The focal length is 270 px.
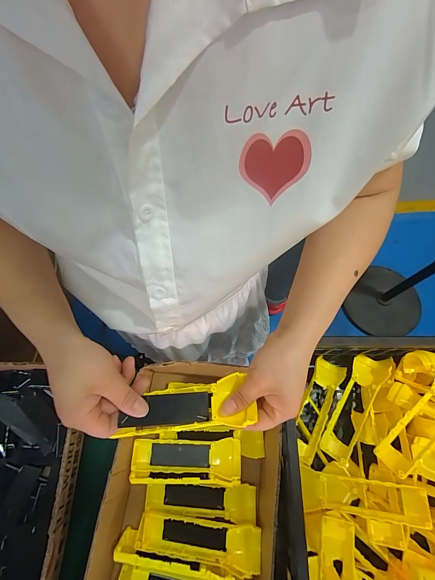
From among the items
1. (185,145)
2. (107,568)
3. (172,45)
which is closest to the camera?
(172,45)

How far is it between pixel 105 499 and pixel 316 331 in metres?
0.364

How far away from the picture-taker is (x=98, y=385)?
25.5cm

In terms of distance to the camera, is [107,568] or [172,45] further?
[107,568]

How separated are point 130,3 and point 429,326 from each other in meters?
1.735

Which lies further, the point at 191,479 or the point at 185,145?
the point at 191,479

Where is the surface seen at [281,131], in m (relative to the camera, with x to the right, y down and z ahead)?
(0.042, -0.105, 0.179)

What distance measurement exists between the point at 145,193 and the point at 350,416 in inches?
18.11

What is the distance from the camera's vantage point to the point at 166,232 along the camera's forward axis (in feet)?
0.709

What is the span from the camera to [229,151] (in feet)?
0.591

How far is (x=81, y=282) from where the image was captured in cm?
33.8

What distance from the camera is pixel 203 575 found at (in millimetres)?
357

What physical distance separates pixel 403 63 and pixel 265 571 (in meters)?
0.533

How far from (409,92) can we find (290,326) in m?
0.201

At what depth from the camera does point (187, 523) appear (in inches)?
15.03

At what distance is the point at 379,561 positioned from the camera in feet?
1.255

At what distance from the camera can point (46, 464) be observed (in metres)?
0.430

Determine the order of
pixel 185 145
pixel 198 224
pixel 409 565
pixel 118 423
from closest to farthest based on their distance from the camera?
1. pixel 185 145
2. pixel 198 224
3. pixel 118 423
4. pixel 409 565

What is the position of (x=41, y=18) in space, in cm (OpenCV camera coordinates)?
(-7.9, -12.3, 12.2)

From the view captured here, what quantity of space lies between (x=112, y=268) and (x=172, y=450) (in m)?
0.329

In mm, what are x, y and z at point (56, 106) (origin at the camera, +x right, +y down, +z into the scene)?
(-94, -107, 158)

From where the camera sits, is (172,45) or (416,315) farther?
(416,315)

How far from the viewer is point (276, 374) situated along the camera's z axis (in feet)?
0.860
